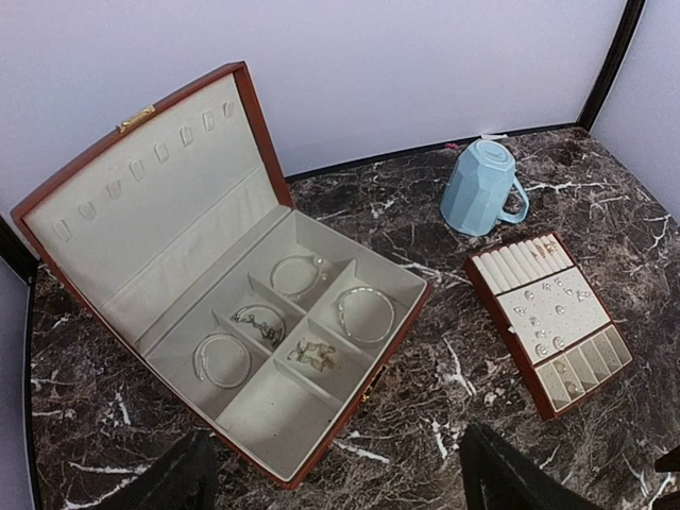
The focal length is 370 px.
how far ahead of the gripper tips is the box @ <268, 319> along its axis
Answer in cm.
25.8 centimeters.
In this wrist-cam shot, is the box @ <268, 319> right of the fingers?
No.
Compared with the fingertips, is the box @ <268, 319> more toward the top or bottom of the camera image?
Top.
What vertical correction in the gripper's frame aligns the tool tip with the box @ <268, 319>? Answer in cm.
Down by 12.8 centimeters.
